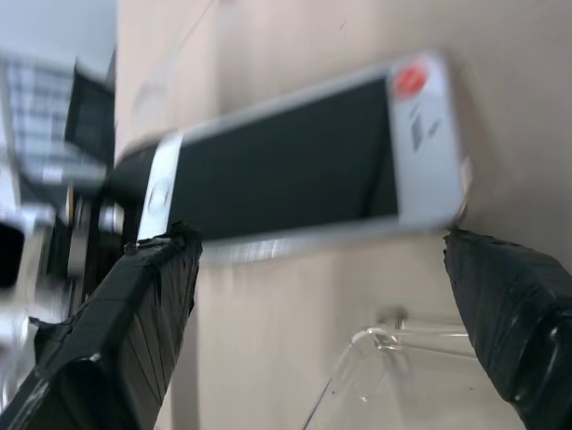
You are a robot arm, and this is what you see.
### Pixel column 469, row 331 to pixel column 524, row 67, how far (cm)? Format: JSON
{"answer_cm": 6.3}

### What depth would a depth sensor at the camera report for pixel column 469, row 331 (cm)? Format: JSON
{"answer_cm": 8.3}

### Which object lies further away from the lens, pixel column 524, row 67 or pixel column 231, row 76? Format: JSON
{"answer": "pixel column 231, row 76"}

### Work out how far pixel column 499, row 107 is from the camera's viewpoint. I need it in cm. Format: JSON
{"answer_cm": 9.1}

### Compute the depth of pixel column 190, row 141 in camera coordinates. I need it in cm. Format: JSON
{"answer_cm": 15.3}

